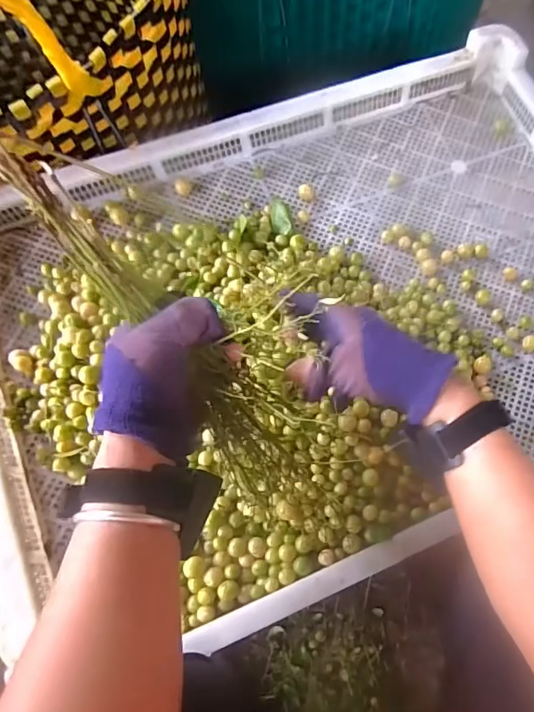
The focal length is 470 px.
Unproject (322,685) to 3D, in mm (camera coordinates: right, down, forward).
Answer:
(85, 511, 645)

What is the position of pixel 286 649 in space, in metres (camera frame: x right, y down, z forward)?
(0.031, 0.468, 0.682)

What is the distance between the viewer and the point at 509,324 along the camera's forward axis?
545 millimetres

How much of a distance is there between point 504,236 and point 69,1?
0.923 meters

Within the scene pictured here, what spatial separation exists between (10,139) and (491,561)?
64.8 centimetres

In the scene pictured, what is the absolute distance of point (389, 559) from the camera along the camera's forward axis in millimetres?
415

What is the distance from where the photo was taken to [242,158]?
0.696 meters

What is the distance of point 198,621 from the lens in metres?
0.436

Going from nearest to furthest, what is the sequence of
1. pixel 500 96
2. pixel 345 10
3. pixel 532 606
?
pixel 532 606
pixel 500 96
pixel 345 10

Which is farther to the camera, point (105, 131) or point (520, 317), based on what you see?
point (105, 131)

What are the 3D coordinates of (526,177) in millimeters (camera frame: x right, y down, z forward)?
(364, -243, 642)

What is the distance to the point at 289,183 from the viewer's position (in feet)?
2.228

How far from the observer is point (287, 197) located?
2.141 ft

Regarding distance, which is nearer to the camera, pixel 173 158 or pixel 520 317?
pixel 520 317

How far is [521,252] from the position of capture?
1.943ft

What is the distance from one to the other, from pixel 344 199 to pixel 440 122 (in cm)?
19.7

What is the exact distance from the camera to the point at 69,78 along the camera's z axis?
60.0 cm

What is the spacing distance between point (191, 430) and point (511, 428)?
36.1 centimetres

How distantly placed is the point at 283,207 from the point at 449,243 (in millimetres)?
216

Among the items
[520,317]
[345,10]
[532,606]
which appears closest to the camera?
[532,606]

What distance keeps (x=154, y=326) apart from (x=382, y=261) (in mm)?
366

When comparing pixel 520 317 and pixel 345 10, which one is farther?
pixel 345 10

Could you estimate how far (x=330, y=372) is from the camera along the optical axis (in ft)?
1.153
